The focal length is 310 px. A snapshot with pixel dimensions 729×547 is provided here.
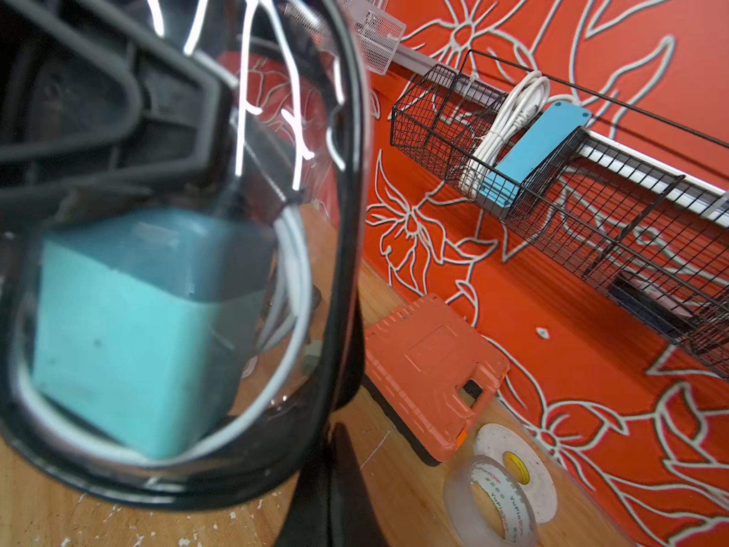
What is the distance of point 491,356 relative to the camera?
0.578 m

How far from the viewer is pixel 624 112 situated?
1.479 feet

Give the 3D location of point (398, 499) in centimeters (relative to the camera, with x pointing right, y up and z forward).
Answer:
(3.8, -25.1, 37.8)

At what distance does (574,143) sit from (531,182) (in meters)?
0.086

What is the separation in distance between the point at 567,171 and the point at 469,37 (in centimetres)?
27.8

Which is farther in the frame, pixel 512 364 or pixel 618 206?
pixel 512 364

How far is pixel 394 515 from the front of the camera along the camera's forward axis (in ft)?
1.187

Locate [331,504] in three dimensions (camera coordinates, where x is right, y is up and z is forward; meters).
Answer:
(-0.008, -0.046, 0.066)

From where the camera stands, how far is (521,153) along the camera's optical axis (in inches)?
17.01

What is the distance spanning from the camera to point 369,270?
72.7cm

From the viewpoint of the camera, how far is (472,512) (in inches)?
14.49

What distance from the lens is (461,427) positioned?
1.403 ft

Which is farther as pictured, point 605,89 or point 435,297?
point 435,297

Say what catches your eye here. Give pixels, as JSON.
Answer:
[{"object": "white cable", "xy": [304, 283]}]

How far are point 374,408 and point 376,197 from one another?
0.464 metres

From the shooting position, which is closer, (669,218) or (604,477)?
(669,218)

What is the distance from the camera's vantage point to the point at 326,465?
7.6 centimetres

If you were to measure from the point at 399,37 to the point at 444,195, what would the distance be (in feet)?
0.957
